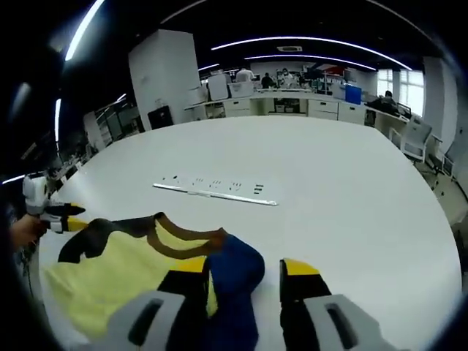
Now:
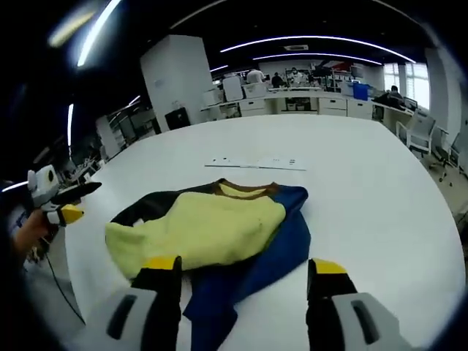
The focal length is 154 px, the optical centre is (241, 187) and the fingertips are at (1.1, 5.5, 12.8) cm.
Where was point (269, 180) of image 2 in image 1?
[219, 222]
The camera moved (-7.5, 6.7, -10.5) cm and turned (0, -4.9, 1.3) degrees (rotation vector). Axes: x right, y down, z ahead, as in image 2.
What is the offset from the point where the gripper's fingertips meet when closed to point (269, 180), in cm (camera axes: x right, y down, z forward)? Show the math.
Same point in image 1: (219, 222)
Lens distortion: small
With the camera's turn undone = (219, 222) rotated by (0, 4.9, -1.3) degrees = (233, 222)
Shift in y = 222 - 180 = 42 px
Pixels from centre = 222 - 187 = 35 px
Depth = (focal length * move down - pixels from centre * move ahead) / shift = (154 * 6.7 - 35 * (-10.5)) / 42 = (1031.8 - (-367.5)) / 42 = 1399.3 / 42 = 33.3 cm
Right of the camera ≈ 6.2 cm
Down from the camera ≈ -1.4 cm
Offset = (right, down, depth) - fingertips = (6.2, -1.4, 33.3) - (1.1, 5.5, 12.8) = (5.1, -6.9, 20.5) cm
If I closed now, would that point be between the fingertips? no
